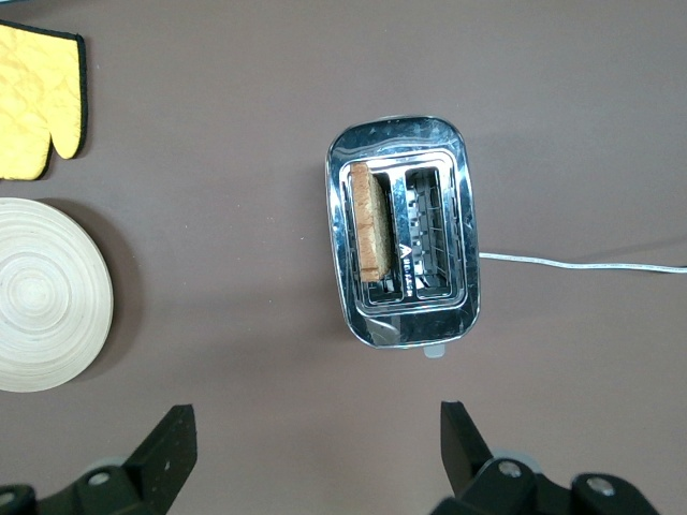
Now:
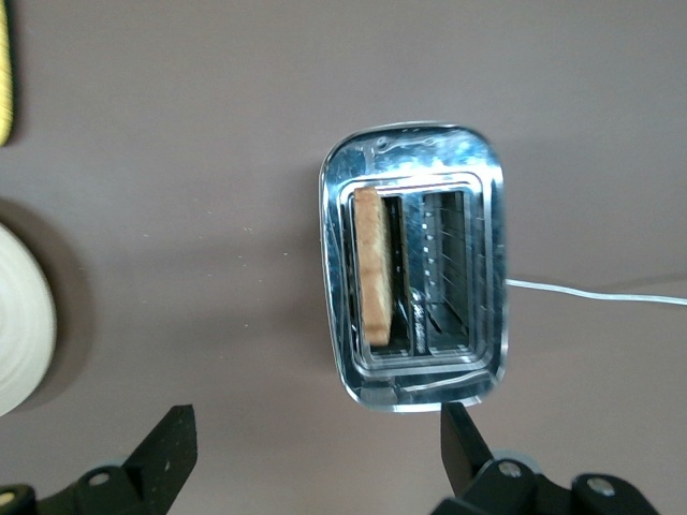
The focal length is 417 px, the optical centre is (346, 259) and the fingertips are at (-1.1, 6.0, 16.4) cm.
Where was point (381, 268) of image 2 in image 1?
[373, 224]
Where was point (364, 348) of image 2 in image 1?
[364, 294]
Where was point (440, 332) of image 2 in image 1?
[428, 287]
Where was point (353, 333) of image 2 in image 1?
[355, 283]
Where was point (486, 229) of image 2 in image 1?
[458, 195]
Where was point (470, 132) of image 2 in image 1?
[440, 121]
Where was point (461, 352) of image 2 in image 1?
[443, 297]
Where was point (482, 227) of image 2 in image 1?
[454, 195]
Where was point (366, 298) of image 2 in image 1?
[362, 247]
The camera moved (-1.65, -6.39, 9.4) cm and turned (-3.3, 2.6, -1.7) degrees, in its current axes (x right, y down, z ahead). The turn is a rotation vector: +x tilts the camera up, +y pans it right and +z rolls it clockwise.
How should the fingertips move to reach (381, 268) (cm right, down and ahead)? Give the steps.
In image 1: (373, 224)
Lens distortion: small
With the camera's turn undone = (373, 224) rotated by (3.3, -2.6, 1.7) degrees = (356, 200)
Shift in y = 200 - 268 = -68 px
Pixels from centre = 200 - 259 = -59 px
Depth = (focal length * move down - pixels from centre * move ahead) / shift = (417 * (-6.39) - (-59) * 9.4) / (-68) = (-2664.63 - (-554.6)) / (-68) = -2110.03 / (-68) = 31.0 cm
Right of the camera = (x - centre x) * depth / focal length = (381 - 346) * 31.0 / 417 = 2.6 cm
Down from the camera = (y - centre y) * depth / focal length = (268 - 259) * 31.0 / 417 = 0.7 cm
Offset = (right, down, depth) - fingertips = (2.6, 0.7, 31.0) - (-1.1, 6.0, 16.4) = (3.7, -5.3, 14.6) cm
Is that point where the fingertips would close? no
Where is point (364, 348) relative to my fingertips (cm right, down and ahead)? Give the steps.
In image 1: (364, 294)
Lens distortion: small
With the camera's turn undone = (364, 294) rotated by (3.3, -2.6, 1.7) degrees = (344, 270)
Shift in y = 270 - 348 = -78 px
Pixels from centre = 270 - 259 = 11 px
Depth = (focal length * move down - pixels from centre * move ahead) / shift = (417 * (-6.39) - 11 * 9.4) / (-78) = (-2664.63 - 103.4) / (-78) = -2768.03 / (-78) = 35.5 cm
Right of the camera = (x - centre x) * depth / focal length = (364 - 346) * 35.5 / 417 = 1.5 cm
Down from the camera = (y - centre y) * depth / focal length = (348 - 259) * 35.5 / 417 = 7.6 cm
Offset = (right, down, depth) - fingertips = (1.5, 7.6, 35.5) - (-1.1, 6.0, 16.4) = (2.6, 1.6, 19.1) cm
Is that point where the fingertips would close? no
